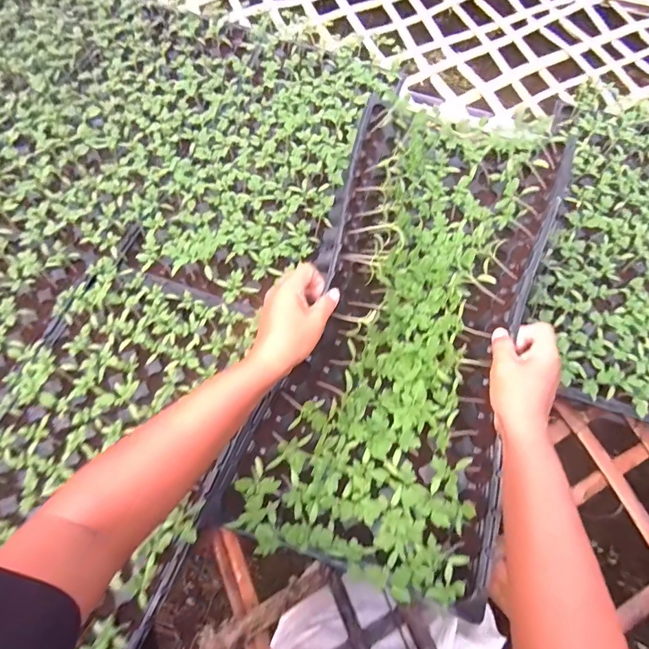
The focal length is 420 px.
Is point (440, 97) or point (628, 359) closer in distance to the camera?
point (628, 359)

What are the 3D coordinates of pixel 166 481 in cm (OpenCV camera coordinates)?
(-12.3, 12.4, 32.6)

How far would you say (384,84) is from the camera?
77.1cm

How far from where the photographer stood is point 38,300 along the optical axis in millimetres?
606

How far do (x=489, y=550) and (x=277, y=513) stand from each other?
0.201 meters

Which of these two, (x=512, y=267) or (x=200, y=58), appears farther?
(x=200, y=58)

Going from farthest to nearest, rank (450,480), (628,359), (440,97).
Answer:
(440,97), (628,359), (450,480)

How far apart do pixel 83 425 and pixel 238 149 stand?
1.521 ft

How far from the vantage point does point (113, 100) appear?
73.3 centimetres

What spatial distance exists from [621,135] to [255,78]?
2.075 feet

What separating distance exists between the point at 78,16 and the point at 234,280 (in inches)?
25.12

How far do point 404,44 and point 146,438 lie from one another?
103.5cm

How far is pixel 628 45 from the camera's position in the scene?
1.041 m

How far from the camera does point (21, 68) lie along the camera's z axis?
0.756m

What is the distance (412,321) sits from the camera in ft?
1.562

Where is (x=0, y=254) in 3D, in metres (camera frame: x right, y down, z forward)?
(-0.452, -0.095, 0.608)

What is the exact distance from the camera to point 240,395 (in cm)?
36.2

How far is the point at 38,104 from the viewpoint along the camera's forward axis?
71.9 cm

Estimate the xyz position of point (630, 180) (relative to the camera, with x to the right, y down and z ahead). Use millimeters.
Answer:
(491, -228, 687)

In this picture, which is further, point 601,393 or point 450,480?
point 601,393

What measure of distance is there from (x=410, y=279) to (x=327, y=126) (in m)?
0.366

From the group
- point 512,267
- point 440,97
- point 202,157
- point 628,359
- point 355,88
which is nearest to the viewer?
point 512,267

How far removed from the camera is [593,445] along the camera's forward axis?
580 mm
